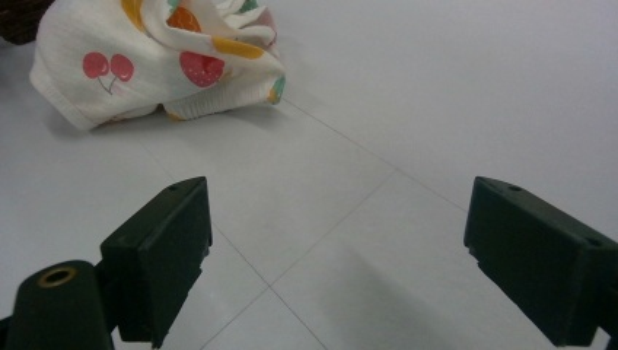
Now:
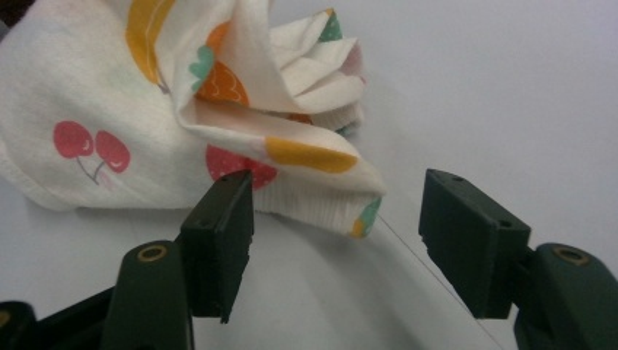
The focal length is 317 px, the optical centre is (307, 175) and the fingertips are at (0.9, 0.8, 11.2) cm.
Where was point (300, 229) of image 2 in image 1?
[244, 116]
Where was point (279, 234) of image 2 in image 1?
[232, 123]
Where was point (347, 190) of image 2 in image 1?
[263, 72]
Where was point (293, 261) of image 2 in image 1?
[242, 139]
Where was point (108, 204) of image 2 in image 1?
[119, 107]
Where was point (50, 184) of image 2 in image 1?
[78, 101]
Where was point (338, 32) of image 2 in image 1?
[255, 4]
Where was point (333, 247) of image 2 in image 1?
[264, 117]
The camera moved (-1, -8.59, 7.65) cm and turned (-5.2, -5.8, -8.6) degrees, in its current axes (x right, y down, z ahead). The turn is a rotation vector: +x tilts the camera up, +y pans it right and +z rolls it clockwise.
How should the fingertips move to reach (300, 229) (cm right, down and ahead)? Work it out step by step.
Match in image 1: (244, 116)
Lens distortion: small
Without the rotation = (244, 116) rotated by (5.2, 5.8, 8.6) degrees = (287, 80)
Disparity in y = 80 - 229 = -149 px
Pixels from centre = 80 - 175 = -95 px
Depth = (focal length × move down - pixels from centre × move ahead) / disparity = (317 × (-8.59) - (-95) × 7.65) / (-149) = (-2723.03 - (-726.75)) / (-149) = -1996.28 / (-149) = 13.4 cm
Right of the camera = (x - centre x) × depth / focal length = (300 - 307) × 13.4 / 317 = -0.3 cm
Down from the camera = (y - centre y) × depth / focal length = (229 - 175) × 13.4 / 317 = 2.3 cm
Offset = (right, down, depth) - fingertips = (-0.3, 2.3, 13.4) - (0.9, 0.8, 11.2) = (-1.2, 1.5, 2.2) cm
Would closing now pinch that exact spot? no
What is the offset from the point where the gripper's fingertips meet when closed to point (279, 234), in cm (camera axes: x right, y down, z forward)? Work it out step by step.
Match in image 1: (232, 123)
Lens distortion: small
Without the rotation = (232, 123) rotated by (5.2, 5.8, 8.6) degrees = (275, 86)
Disparity in y = 86 - 234 = -148 px
Pixels from centre = 86 - 175 = -89 px
Depth = (focal length × move down - pixels from centre × move ahead) / disparity = (317 × (-8.59) - (-89) × 7.65) / (-148) = (-2723.03 - (-680.85)) / (-148) = -2042.18 / (-148) = 13.8 cm
Right of the camera = (x - centre x) × depth / focal length = (279 - 307) × 13.8 / 317 = -1.2 cm
Down from the camera = (y - centre y) × depth / focal length = (234 - 175) × 13.8 / 317 = 2.6 cm
Offset = (right, down, depth) - fingertips = (-1.2, 2.6, 13.8) - (0.9, 0.8, 11.2) = (-2.1, 1.8, 2.6) cm
Would closing now pinch that exact spot? no
